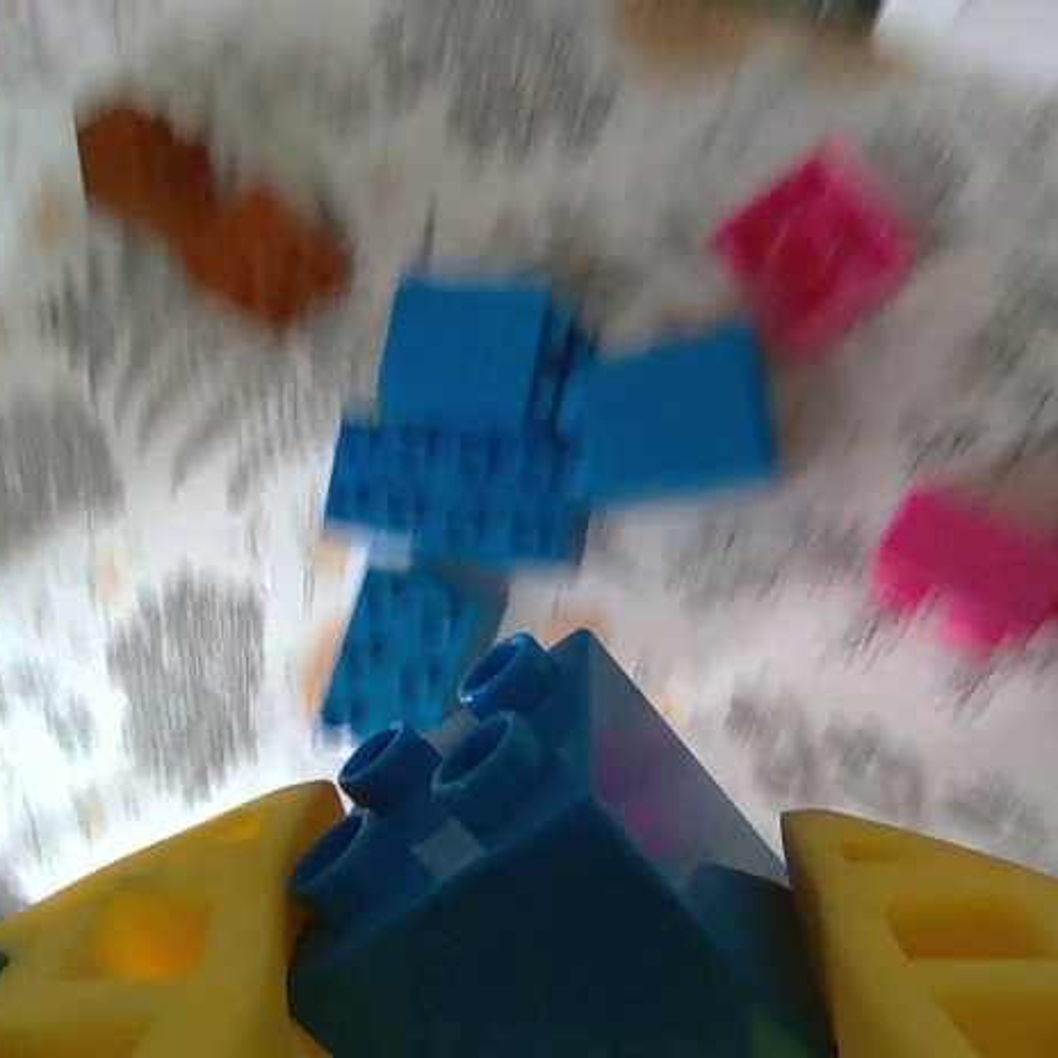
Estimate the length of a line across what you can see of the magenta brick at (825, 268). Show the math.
Real size ≈ 3.4 cm
Opposite edges: (766, 190), (862, 315)
Size in the image = √((862 − 766)² + (315 − 190)²) = 158 px
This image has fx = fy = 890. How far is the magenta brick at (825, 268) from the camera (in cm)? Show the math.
Depth = focal length × real size ÷ size in the image = 890 × 3.4 ÷ 158 = 19.2 cm
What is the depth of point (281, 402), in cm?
25.4
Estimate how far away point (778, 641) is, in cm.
20.5
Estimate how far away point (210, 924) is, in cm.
6.7
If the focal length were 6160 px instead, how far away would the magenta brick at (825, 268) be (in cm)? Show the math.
Depth = focal length × real size ÷ size in the image = 6160 × 3.4 ÷ 158 = 132.6 cm
